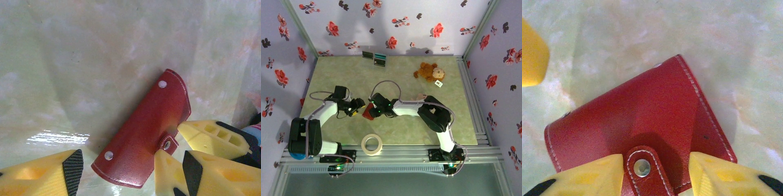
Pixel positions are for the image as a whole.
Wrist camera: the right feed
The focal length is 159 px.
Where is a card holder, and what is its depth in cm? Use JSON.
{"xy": [636, 110], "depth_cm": 9.8}
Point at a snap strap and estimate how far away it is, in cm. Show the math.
Pixel: (642, 168)
Opposite edges: (630, 182), (663, 167)
Span in pixels = sqrt((663 - 630)**2 + (182 - 167)**2) = 36 px
Actual span ~ 2.1 cm
Distance from the camera = focal length * actual span / span in pixels = 159 * 2.1 / 36 = 9.3 cm
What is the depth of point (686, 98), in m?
0.095
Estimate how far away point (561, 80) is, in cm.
13.7
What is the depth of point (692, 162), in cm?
8.3
